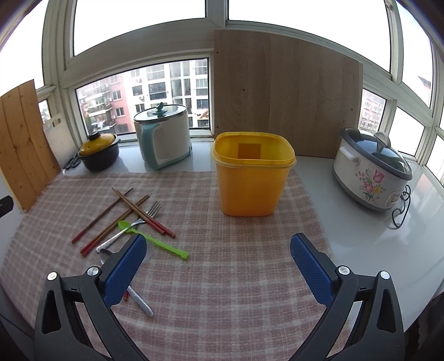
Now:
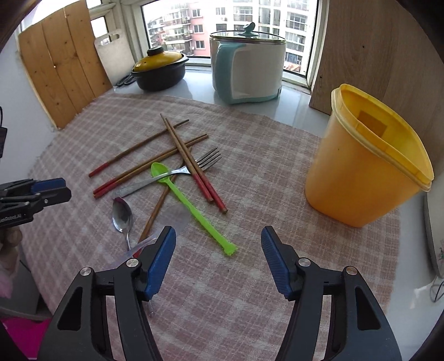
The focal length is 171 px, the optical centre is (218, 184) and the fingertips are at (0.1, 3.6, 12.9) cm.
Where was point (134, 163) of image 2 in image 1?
[104, 226]
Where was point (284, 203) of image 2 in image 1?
[209, 219]
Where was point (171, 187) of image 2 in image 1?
[136, 232]
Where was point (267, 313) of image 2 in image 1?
[226, 284]
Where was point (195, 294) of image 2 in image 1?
[174, 289]
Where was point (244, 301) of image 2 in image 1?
[207, 282]
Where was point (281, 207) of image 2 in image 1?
[208, 222]
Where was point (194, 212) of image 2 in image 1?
[156, 241]
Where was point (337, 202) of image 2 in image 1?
[240, 205]
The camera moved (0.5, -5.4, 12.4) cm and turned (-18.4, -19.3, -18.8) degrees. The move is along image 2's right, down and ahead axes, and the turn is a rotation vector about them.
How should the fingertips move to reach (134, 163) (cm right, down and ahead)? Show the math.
In image 1: (104, 226)
Lens distortion: too large to triangulate
Estimated depth: about 26.5 cm
Right of the camera: about -14.4 cm
Down from the camera: about -3.5 cm
From the fingertips = (right, down, depth) - fingertips = (-14.4, -3.5, 26.5) - (0.1, 3.6, 12.9) = (-14.5, -7.1, 13.6) cm
Would the fingertips close on that exact spot? no
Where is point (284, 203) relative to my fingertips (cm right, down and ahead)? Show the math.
In image 1: (209, 219)
Lens distortion: small
With the camera's turn undone = (209, 219) rotated by (18.4, 19.3, 18.8) degrees = (265, 169)
Disparity in y = 169 - 203 = -34 px
Pixels from centre = 169 - 184 = -15 px
Depth = (focal length * move down - pixels from centre * move ahead) / disparity = (171 * (-5.4) - (-15) * 12.4) / (-34) = (-923.4 - (-186)) / (-34) = -737.4 / (-34) = 21.7 cm
Right of the camera: about 8.9 cm
Down from the camera: about 2.5 cm
From the fingertips = (right, down, depth) - fingertips = (8.9, 2.5, 21.7) - (0.1, 3.6, 12.9) = (8.8, -1.1, 8.8) cm
Would the fingertips close on that exact spot? no
